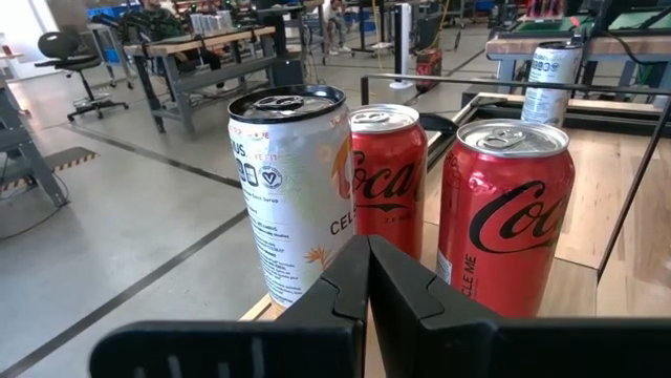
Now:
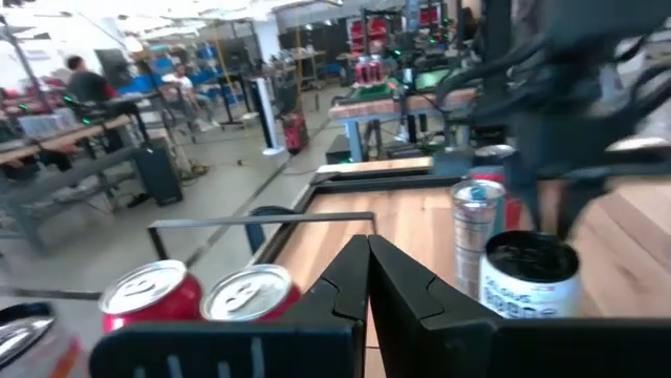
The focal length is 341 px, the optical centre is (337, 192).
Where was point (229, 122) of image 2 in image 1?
[360, 49]
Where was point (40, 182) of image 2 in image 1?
[197, 76]
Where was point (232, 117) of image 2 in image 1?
[364, 44]
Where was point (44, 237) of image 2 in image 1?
[195, 124]
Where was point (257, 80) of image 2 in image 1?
[401, 5]
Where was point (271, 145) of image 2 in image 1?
[399, 79]
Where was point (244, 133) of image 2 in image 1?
[374, 63]
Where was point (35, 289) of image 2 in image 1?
[184, 164]
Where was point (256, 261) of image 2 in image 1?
hidden
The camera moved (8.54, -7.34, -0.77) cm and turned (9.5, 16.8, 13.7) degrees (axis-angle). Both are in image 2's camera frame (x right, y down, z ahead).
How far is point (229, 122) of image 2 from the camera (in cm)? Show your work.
Same point in image 1: (360, 49)
Lens distortion: small
With the camera's turn undone = (360, 49) rotated by (-9.5, -16.8, -13.7) degrees = (233, 118)
Shift in x = 233 - 229 = 4 px, too small to triangulate
Depth by eye: about 572.6 cm
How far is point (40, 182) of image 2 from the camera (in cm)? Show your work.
Same point in image 1: (197, 76)
Lens distortion: small
With the camera's turn undone = (197, 76) rotated by (-9.5, -16.8, -13.7) degrees = (47, 174)
Shift in y = 174 - 182 = -8 px, too small to triangulate
Depth by eye: about 274.8 cm
